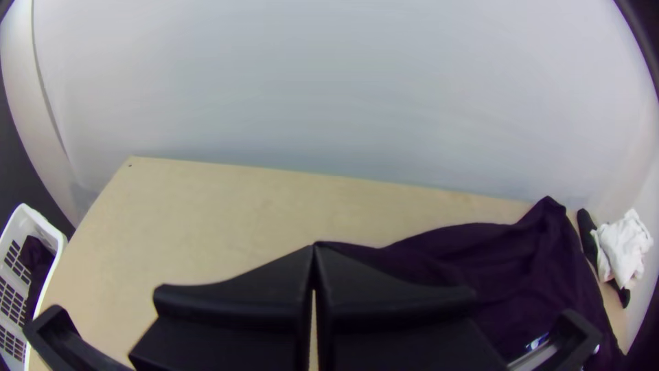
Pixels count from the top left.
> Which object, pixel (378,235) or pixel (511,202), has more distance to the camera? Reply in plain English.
Of the pair pixel (378,235) and pixel (511,202), the one farther out is pixel (511,202).
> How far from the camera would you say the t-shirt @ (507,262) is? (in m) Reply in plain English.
Measured from the camera, the t-shirt @ (507,262) is 0.232 metres away.
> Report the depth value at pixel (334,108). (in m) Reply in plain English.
Judging by eye, pixel (334,108) is 0.308 metres from the camera.
